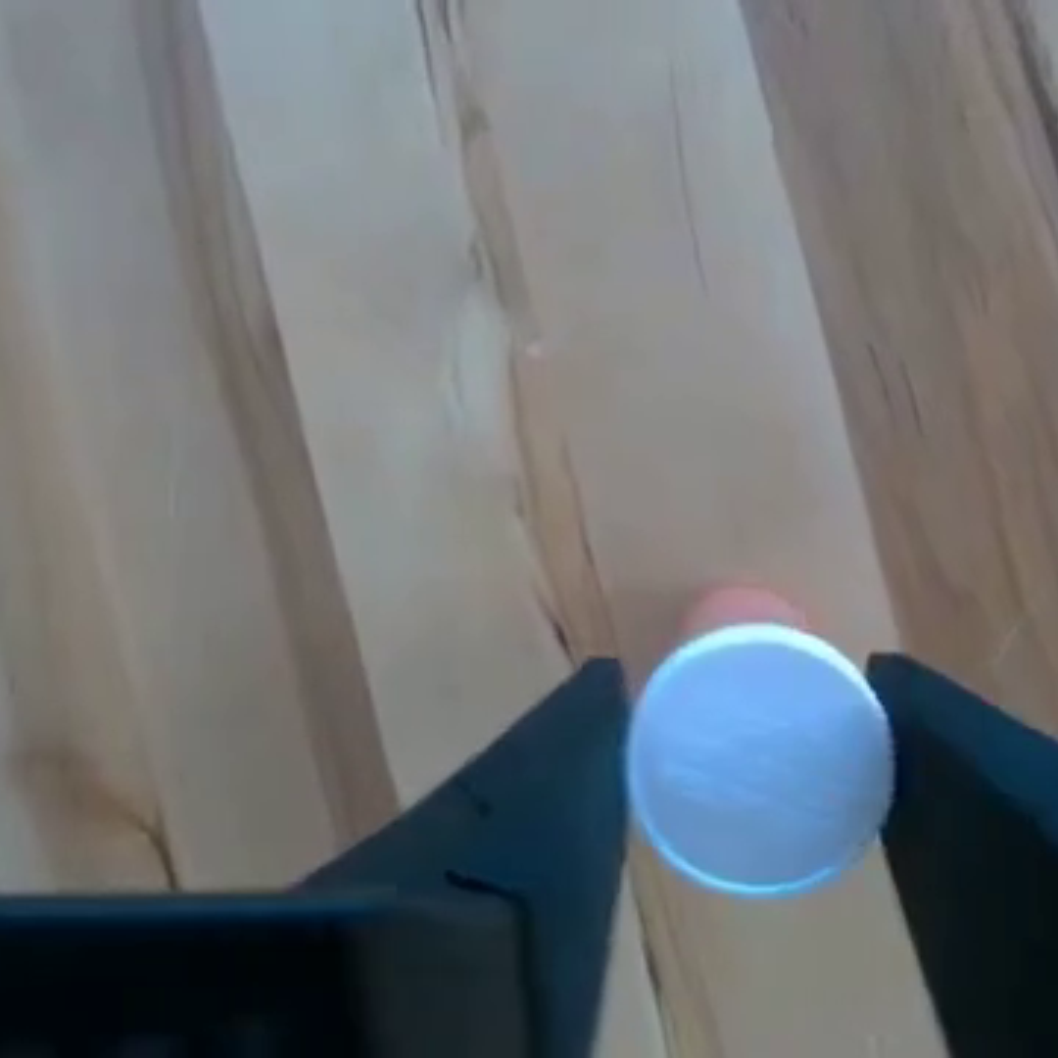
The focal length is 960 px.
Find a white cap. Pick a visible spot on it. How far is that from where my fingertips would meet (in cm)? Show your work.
Where the fingertips would meet: at (763, 689), depth ~ 10.9 cm
White cap: at (759, 747), depth ~ 9.2 cm
Forward = object depth - fingertip depth = 9.2 - 10.9 = -1.7 cm
Right of the fingertips ~ -0.2 cm
Down from the fingertips ~ 0.3 cm
Distance = sqrt(forward**2 + right**2 + down**2) = sqrt((-1.7)**2 + (-0.2)**2 + 0.3**2) = 1.7 cm
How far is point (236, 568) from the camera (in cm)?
16.9
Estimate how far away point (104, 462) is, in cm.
17.1
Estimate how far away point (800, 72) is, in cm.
15.2
